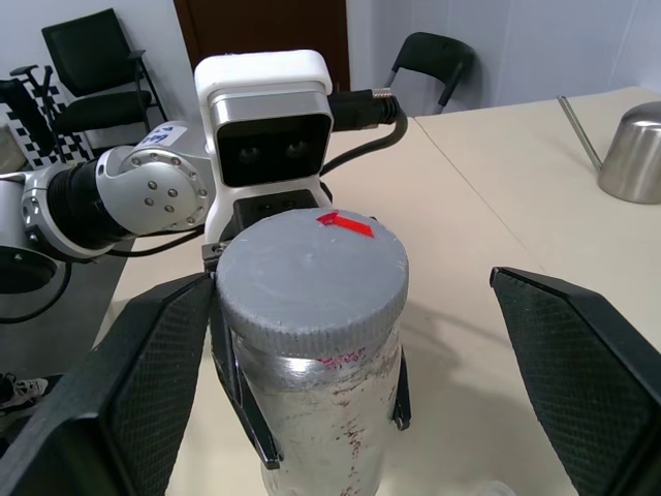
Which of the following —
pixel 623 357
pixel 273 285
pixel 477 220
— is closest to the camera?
pixel 623 357

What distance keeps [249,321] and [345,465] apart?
5.9cm

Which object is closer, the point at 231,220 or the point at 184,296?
the point at 184,296

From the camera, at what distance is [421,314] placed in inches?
13.37

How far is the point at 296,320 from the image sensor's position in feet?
0.274

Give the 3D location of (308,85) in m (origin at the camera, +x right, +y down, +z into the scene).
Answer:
(-0.005, -0.055, 0.139)

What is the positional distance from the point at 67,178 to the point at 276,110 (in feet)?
0.591

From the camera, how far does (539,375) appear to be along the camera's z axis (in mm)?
82

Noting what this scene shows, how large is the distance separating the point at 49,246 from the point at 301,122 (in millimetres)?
203

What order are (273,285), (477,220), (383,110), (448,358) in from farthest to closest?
(477,220) > (448,358) > (383,110) > (273,285)

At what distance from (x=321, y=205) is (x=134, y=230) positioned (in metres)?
0.131

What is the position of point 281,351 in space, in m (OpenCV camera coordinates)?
(-0.008, 0.022, 0.086)

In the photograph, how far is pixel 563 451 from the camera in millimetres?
75

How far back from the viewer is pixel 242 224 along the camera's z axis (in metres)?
0.172

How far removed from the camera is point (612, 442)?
0.062 m

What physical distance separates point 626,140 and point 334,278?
491 mm

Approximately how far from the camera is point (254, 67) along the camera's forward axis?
0.443 feet

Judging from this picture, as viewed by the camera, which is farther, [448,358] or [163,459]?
[448,358]

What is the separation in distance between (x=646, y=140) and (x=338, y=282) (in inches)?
19.17

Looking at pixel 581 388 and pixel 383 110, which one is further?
pixel 383 110

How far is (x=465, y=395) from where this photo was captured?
27.9 centimetres

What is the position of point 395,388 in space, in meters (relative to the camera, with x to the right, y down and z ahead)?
(0.021, 0.041, 0.117)

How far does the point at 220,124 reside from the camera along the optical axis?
131 mm
